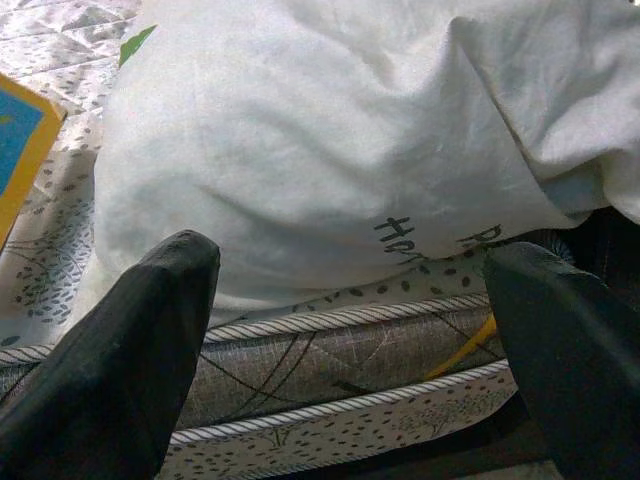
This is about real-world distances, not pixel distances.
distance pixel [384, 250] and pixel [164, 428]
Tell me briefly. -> About 16.4 centimetres.
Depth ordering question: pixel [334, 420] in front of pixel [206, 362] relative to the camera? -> No.
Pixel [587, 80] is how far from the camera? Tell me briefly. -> 18.4 centimetres or so.
